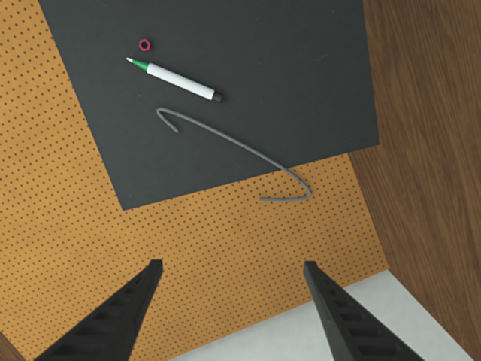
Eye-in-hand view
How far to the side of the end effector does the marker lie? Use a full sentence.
To be in line with the marker, the fingertips should slide 0.073m left.

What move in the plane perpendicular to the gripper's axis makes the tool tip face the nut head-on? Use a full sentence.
Aligning the claw with the nut in the end effector's frame takes 0.120m left and 0.136m up.

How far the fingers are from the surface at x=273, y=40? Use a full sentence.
The gap from the gripper tips to the surface at x=273, y=40 is around 0.329m.

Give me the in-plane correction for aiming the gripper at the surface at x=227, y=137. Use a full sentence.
The end effector points straight at the surface at x=227, y=137 after shifting 0.011m left and 0.019m up.

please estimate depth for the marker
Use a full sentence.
The depth of the marker is 0.362m.

